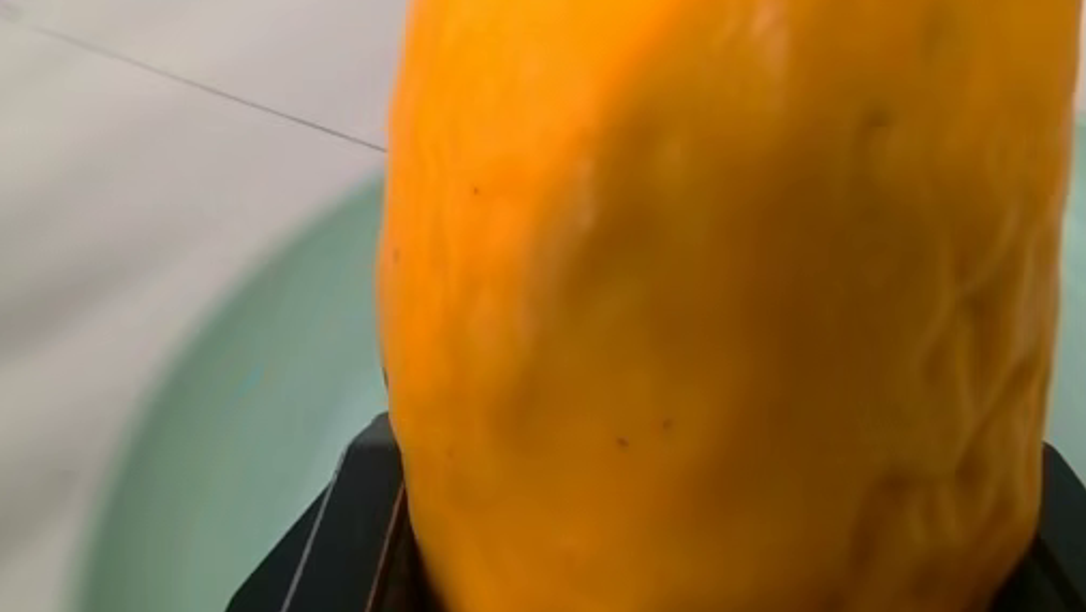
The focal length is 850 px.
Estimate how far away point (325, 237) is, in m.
0.202
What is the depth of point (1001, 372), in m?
0.057
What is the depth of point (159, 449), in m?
0.163
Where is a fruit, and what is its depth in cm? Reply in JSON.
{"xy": [726, 370], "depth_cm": 5.2}
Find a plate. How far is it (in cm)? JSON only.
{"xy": [181, 563], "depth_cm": 14.4}
